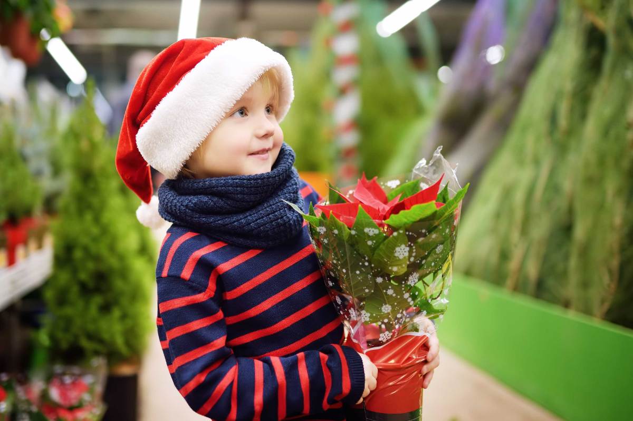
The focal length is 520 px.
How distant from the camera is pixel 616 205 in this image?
1.86m

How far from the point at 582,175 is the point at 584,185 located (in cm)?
5

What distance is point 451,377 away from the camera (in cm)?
264

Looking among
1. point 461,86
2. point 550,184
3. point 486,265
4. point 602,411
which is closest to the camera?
point 602,411

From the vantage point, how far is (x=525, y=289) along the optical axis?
242 centimetres

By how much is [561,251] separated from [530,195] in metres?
0.38

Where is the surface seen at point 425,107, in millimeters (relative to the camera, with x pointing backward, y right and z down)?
(-4996, 1047, -989)

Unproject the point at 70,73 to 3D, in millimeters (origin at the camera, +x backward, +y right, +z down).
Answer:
(-12500, -5877, -3283)

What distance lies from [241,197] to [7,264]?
1595mm

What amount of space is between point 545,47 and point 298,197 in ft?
8.14

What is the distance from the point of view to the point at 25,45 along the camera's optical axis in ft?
6.57

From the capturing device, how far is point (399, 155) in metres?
4.63

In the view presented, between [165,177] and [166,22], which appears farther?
[166,22]

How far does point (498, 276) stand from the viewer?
8.81ft

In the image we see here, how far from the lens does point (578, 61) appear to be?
219 cm

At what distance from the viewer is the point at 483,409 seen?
2.30 m

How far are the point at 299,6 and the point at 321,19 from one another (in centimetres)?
489

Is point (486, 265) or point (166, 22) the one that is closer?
point (486, 265)

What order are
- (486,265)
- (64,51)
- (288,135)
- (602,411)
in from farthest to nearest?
(64,51) → (288,135) → (486,265) → (602,411)

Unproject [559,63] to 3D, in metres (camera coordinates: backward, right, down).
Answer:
(-2.47, 1.15, -0.70)

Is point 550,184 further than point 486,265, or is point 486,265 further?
point 486,265

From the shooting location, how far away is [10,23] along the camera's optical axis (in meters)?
1.91

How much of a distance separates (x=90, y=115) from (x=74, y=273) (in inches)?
28.8
